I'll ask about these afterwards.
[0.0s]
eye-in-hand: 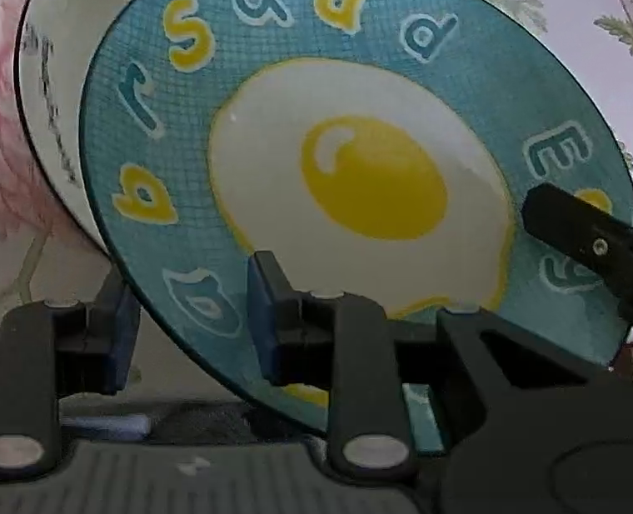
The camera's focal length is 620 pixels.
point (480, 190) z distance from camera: 9.1 inches
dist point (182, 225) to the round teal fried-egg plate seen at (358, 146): 3.1 inches
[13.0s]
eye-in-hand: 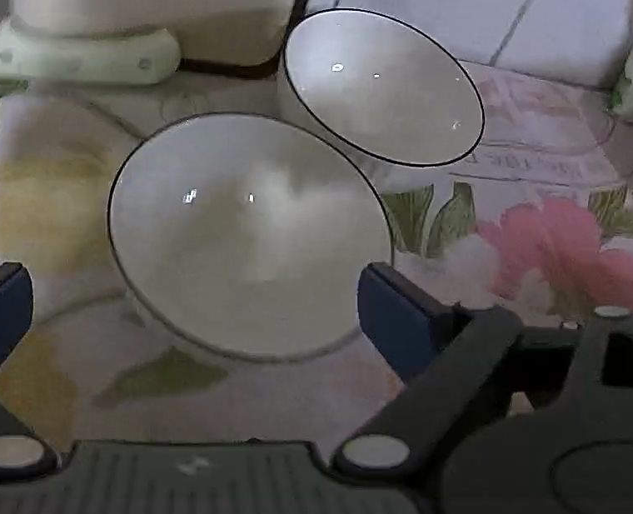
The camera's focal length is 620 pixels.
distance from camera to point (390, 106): 14.5 inches
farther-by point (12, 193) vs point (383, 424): 8.0 inches
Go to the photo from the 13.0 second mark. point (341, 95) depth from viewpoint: 14.2 inches
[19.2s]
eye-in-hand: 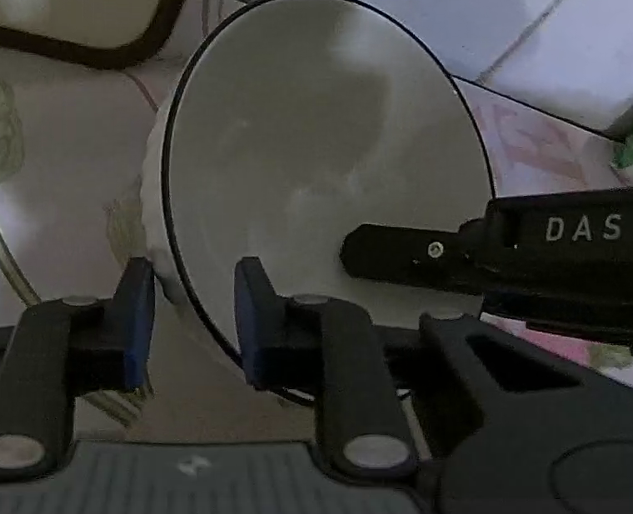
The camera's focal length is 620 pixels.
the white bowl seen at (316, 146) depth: 7.3 inches
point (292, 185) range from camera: 7.3 inches
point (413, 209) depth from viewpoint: 7.6 inches
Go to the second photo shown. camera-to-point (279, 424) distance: 10.6 inches
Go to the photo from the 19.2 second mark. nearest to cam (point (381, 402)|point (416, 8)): point (381, 402)
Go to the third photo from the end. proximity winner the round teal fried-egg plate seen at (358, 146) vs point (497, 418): point (497, 418)
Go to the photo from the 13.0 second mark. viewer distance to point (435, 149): 13.2 inches
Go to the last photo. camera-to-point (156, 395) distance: 7.3 inches
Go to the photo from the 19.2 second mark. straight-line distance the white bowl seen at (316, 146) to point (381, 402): 4.7 inches
